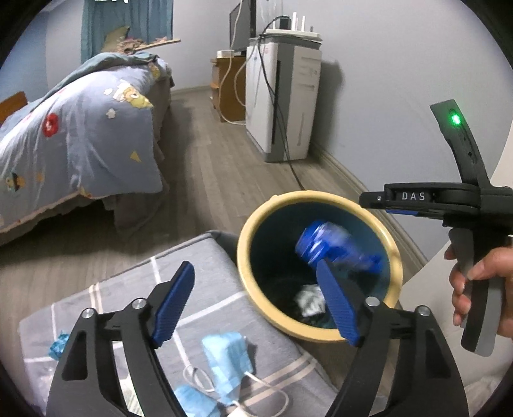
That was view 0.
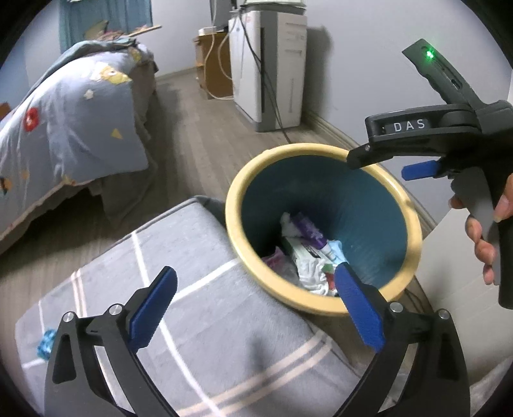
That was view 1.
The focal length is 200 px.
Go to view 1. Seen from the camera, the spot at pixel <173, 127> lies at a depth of 0.939 meters.
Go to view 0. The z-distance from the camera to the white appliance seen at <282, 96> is 0.711 meters.
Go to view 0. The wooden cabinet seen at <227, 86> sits 1.152 meters from the camera.
